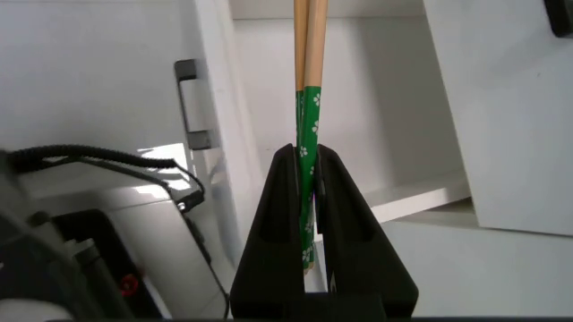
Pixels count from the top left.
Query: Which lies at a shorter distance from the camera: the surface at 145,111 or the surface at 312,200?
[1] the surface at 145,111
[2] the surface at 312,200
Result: 2
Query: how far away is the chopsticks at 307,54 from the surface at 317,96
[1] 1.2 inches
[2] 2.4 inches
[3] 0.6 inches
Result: 3
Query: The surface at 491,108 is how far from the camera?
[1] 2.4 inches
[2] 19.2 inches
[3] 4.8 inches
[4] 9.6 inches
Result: 4
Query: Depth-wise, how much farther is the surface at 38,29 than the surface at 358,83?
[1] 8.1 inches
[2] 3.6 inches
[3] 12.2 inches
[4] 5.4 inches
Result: 1
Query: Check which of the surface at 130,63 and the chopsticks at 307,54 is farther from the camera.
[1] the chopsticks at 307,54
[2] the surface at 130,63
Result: 2
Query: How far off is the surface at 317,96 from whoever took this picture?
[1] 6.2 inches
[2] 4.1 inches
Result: 2
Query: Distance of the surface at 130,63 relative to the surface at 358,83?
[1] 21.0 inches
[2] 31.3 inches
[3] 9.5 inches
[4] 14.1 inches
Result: 1
